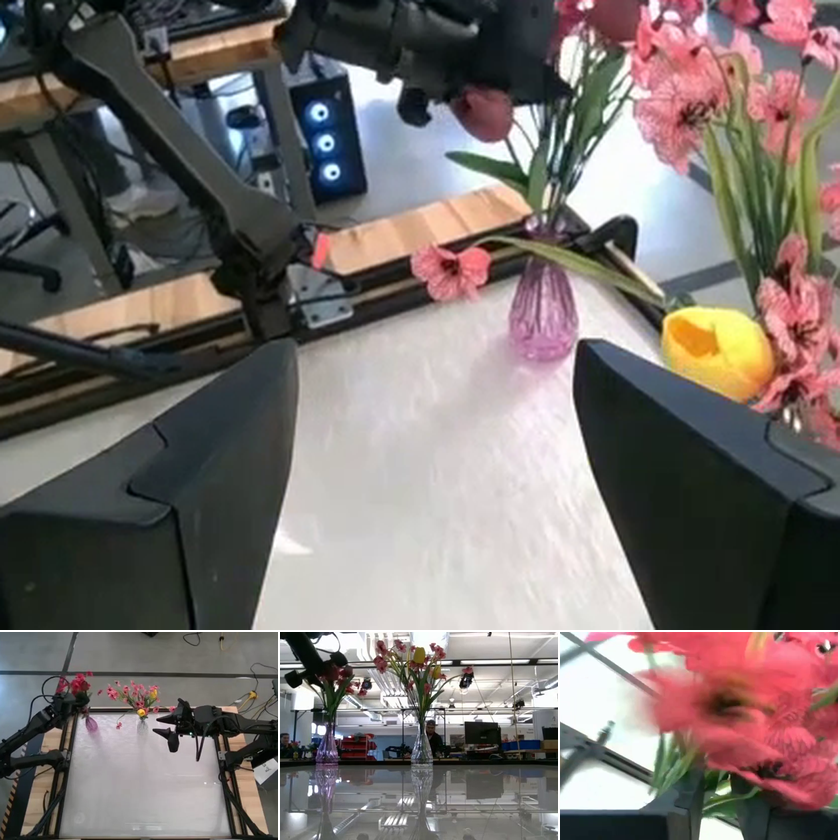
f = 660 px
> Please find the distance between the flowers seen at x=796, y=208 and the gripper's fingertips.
About 8.5 in straight-line.
